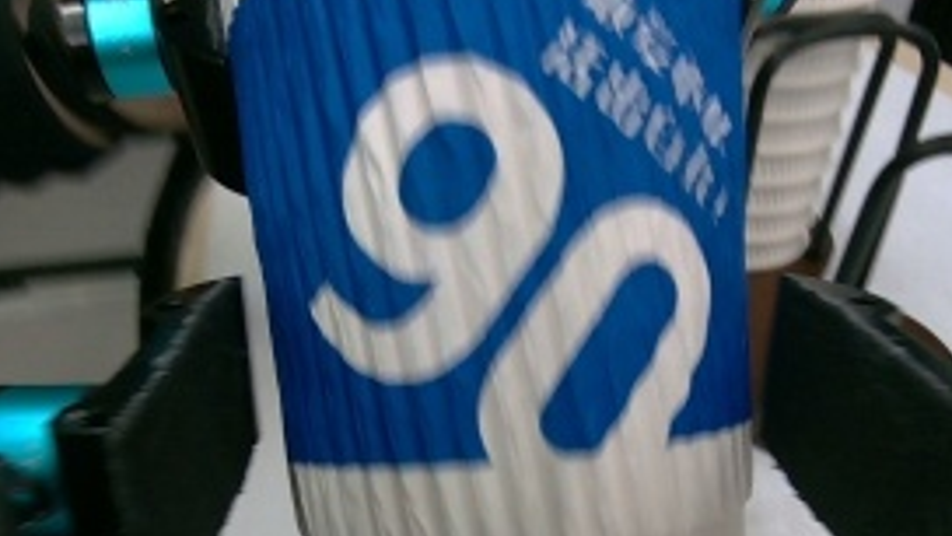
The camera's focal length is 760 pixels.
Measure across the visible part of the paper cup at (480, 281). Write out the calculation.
Actual size ~ 5.5 cm
Edge pixels: (268, 286), (743, 275)
Size in pixels = sqrt((743 - 268)**2 + (286 - 275)**2) = 475 px
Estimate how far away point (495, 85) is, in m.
0.075
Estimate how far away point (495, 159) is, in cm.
7.5
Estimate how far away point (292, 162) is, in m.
0.082
